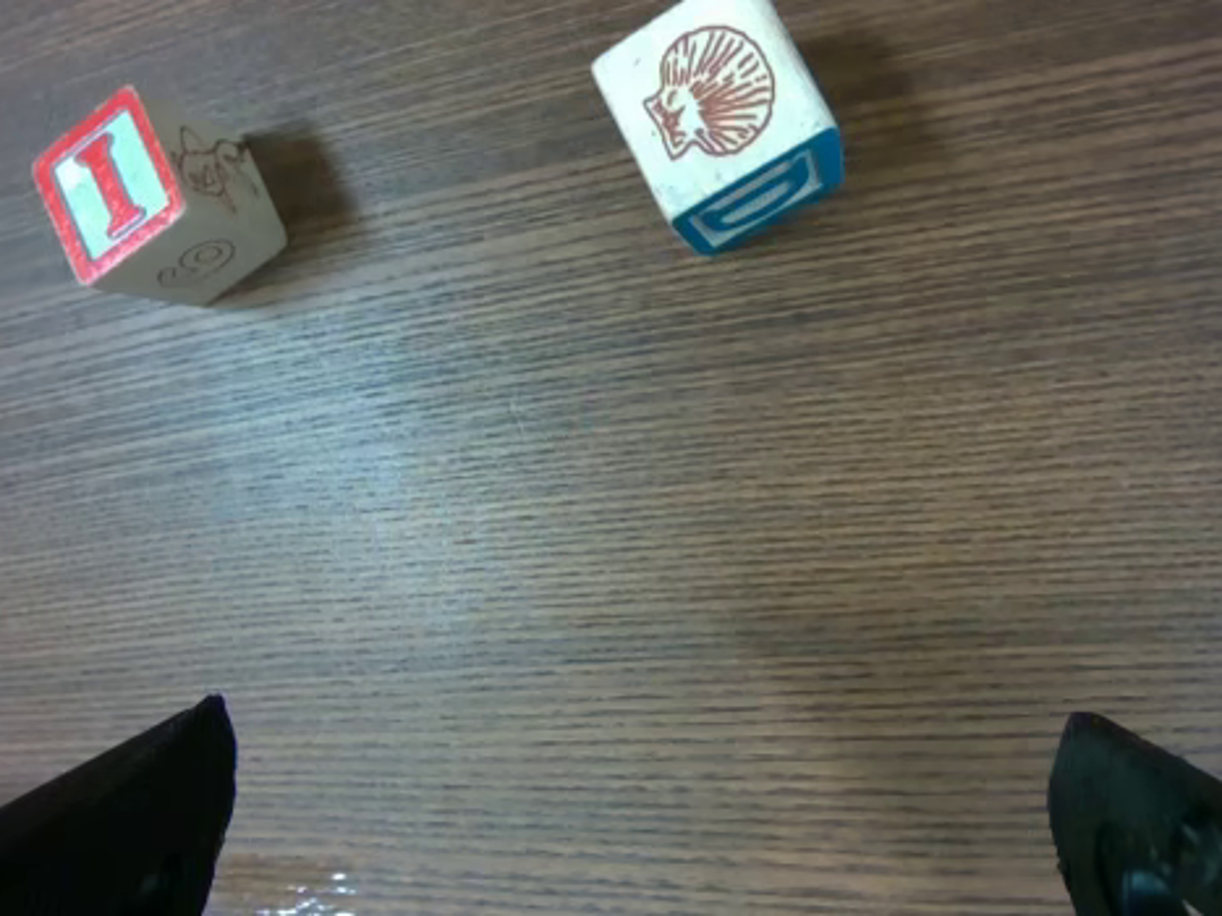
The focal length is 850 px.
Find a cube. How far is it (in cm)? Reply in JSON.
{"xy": [147, 181], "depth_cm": 16.3}
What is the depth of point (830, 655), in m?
0.16
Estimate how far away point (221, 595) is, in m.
0.19
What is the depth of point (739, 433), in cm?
16.3
